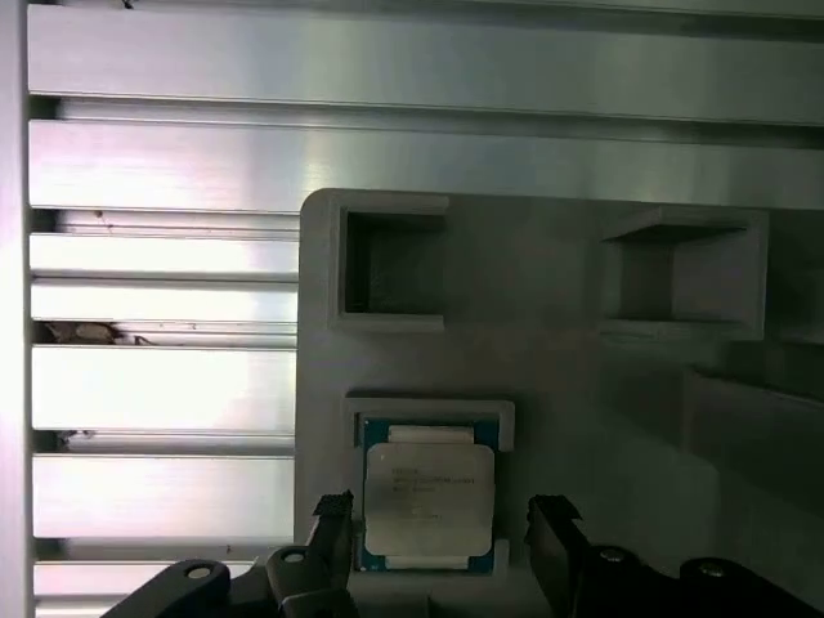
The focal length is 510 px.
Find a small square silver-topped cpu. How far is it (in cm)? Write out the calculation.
Pixel: (428, 492)
Opposite edges: (365, 504), (493, 504)
Span in pixels = 493 - 365 = 128 px
True span ≈ 4.3 cm
Depth = focal length * true span / span in pixels = 510 * 4.3 / 128 = 17.1 cm
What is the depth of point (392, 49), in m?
0.182
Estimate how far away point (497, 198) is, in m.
0.180
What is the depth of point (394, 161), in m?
0.183
